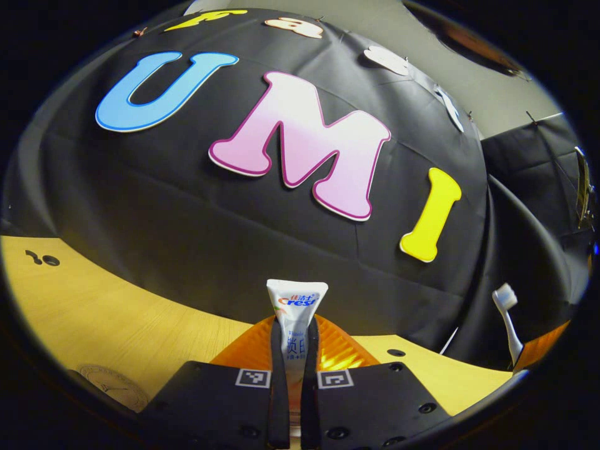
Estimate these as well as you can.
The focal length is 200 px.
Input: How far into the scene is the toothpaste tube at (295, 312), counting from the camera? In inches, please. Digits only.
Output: 4.6
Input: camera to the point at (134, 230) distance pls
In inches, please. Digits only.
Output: 11.8
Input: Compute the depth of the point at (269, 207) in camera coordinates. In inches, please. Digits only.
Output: 14.3
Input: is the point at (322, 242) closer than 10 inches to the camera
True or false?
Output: False
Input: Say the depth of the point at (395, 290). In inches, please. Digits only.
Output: 19.1
